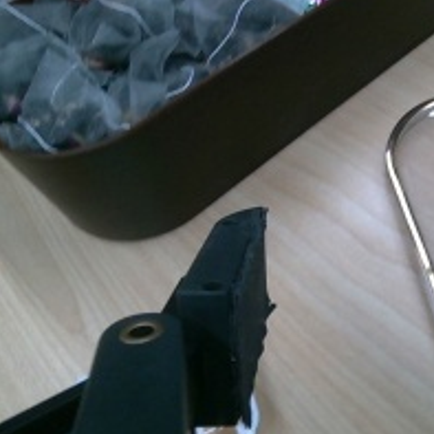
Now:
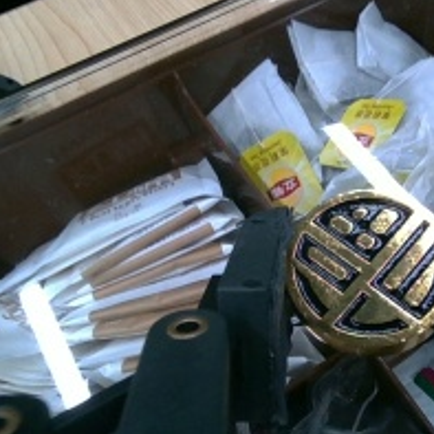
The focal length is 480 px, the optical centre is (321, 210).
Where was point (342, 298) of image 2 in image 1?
out of view
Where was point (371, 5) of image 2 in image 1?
out of view
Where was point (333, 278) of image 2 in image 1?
out of view
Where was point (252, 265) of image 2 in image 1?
on the gripper
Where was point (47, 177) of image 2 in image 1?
out of view
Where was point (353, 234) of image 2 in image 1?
out of view
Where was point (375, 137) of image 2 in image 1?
out of view
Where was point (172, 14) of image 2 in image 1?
out of view
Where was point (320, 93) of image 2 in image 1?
out of view
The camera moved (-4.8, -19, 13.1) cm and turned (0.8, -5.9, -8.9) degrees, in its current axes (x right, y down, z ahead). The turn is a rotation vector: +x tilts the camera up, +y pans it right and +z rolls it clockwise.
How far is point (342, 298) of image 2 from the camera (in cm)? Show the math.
In image 1: out of view, so can't triangulate
Depth ≈ 8.4 cm
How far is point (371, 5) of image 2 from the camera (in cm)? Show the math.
In image 1: out of view, so can't triangulate
Depth ≈ 21.1 cm
